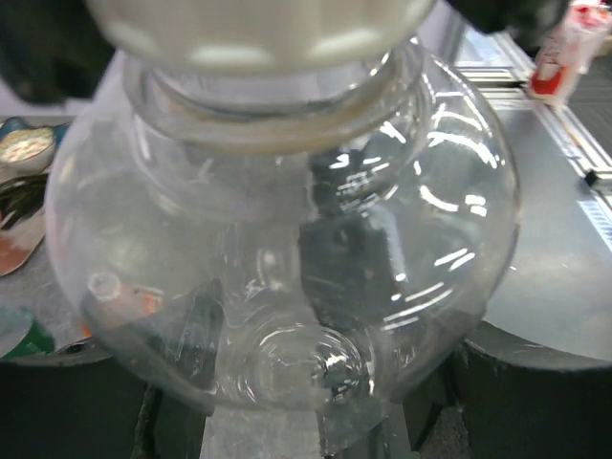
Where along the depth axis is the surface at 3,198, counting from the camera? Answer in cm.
61.2
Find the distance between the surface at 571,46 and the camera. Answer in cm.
71.8
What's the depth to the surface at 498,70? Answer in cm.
91.4
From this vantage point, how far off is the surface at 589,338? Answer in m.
0.494
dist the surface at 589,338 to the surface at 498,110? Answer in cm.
52.4
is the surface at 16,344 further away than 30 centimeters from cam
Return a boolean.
True
